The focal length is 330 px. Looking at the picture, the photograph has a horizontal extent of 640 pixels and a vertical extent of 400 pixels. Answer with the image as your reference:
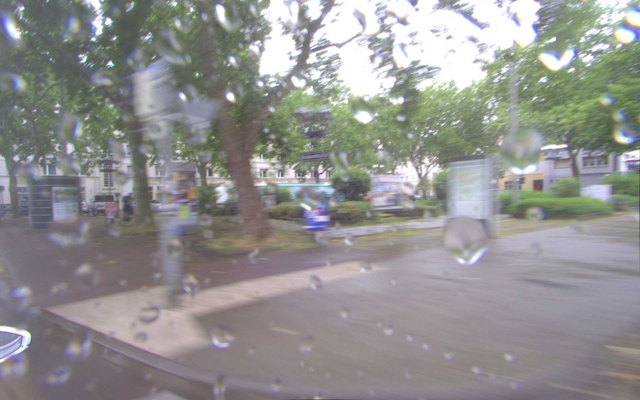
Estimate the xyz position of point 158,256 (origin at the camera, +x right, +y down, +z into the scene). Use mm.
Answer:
(-4226, 1264, 8558)

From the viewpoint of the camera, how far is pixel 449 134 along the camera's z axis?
4619 cm

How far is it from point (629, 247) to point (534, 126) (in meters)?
36.7

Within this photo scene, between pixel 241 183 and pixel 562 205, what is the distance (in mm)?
14630

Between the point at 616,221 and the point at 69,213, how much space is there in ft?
87.5

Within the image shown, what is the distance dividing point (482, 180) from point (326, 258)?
214 inches

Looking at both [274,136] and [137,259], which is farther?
[274,136]

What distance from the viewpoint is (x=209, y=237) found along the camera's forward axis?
1209cm

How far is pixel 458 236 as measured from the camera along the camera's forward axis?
10.2 m

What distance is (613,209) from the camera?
1666cm

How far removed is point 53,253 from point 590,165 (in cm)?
6822

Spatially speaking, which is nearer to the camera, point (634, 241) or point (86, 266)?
point (86, 266)

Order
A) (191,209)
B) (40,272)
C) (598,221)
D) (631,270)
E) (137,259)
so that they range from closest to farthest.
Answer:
(631,270)
(40,272)
(137,259)
(191,209)
(598,221)

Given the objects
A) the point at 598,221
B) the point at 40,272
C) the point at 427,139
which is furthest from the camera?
the point at 427,139

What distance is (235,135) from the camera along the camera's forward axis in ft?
33.6

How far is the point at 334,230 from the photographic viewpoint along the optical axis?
12.3 metres

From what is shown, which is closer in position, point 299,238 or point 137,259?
point 137,259

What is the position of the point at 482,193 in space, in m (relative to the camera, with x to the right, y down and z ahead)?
(4.77, -0.36, 9.61)

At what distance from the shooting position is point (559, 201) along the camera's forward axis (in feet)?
51.4

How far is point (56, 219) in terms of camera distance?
17044 mm

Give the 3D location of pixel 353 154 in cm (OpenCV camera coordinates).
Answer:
(427, -648, 4280)

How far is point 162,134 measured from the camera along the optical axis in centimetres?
449

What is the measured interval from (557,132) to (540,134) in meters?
1.72
